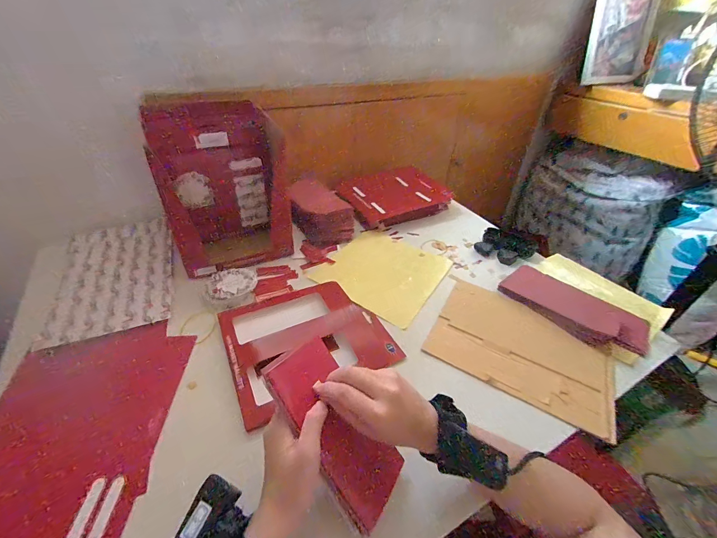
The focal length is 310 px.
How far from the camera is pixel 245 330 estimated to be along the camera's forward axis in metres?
0.47

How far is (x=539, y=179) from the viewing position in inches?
52.28

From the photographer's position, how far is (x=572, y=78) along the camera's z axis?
116.5cm

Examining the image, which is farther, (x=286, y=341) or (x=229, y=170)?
(x=229, y=170)

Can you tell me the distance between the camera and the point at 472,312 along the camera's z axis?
1.777ft

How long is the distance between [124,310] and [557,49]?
151.5 cm

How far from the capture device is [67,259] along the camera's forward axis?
1.898 feet

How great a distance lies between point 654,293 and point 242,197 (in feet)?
5.15

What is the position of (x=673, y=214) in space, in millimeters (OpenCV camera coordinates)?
(1149, -199, 1133)

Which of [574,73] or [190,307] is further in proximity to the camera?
[574,73]

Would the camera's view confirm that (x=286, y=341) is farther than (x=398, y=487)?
Yes

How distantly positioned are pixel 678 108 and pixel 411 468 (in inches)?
50.45

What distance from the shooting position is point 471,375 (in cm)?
45.8

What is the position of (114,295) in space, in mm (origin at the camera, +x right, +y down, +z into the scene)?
(-409, 45, 521)

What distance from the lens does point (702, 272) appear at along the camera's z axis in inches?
40.06

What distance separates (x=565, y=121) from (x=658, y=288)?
2.471 feet

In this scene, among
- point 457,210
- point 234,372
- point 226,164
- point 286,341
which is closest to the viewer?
point 234,372

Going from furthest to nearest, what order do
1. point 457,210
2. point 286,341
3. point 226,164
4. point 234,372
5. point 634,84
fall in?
point 634,84 → point 457,210 → point 226,164 → point 286,341 → point 234,372

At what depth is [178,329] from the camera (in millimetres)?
478

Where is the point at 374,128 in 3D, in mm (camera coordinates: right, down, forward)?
(41, -363, 803)

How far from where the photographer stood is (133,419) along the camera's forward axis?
365 mm

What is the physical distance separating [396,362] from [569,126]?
134.6 cm

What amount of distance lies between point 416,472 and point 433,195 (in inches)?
25.74
